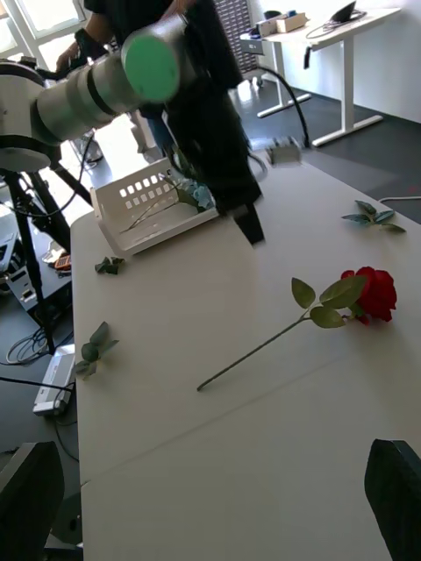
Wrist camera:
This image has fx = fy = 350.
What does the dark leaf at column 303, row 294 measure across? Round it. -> It's about 3cm across.
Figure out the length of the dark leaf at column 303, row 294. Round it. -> I make the dark leaf at column 303, row 294 about 5cm.
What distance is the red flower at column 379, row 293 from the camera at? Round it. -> The camera is 51cm from the red flower at column 379, row 293.
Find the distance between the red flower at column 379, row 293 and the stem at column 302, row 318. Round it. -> Somewhere around 12cm.
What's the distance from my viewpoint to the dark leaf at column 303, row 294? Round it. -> Estimated at 54cm.
